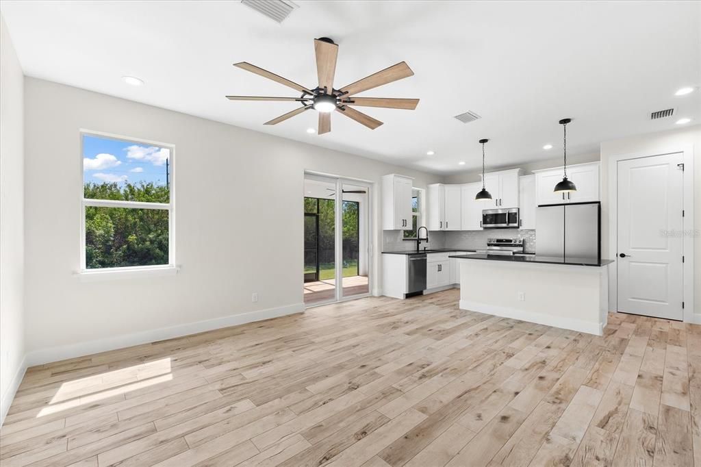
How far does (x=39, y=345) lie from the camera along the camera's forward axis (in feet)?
10.3

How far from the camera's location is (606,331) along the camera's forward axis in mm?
4148

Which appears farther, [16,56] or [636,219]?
[636,219]

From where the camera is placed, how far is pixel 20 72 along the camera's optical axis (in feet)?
9.45

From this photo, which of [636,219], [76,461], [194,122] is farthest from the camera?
[636,219]

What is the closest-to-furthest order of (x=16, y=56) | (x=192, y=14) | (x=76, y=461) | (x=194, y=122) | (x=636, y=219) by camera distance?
1. (x=76, y=461)
2. (x=192, y=14)
3. (x=16, y=56)
4. (x=194, y=122)
5. (x=636, y=219)

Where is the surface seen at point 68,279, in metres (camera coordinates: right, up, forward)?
(-2.94, -0.48, 3.27)

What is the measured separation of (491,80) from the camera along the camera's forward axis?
10.3 ft

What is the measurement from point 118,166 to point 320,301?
3.61 m

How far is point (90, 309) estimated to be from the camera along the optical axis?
338 centimetres

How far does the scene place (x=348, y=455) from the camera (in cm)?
186

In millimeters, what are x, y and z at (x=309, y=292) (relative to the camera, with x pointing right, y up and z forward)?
(-757, -1069, 5734)

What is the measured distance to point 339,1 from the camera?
2.09 meters

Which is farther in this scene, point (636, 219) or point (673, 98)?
point (636, 219)

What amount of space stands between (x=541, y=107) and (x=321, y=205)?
142 inches

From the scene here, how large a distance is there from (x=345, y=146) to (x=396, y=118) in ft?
5.01

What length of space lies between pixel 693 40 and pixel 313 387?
4142 millimetres

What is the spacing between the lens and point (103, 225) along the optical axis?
354 centimetres

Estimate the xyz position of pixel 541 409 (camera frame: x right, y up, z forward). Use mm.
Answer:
(1413, -1307, 2326)

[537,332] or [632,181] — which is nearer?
[537,332]

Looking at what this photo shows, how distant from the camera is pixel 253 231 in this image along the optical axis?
15.3 feet

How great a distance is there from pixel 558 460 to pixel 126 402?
301 cm

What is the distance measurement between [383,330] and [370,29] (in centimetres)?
341
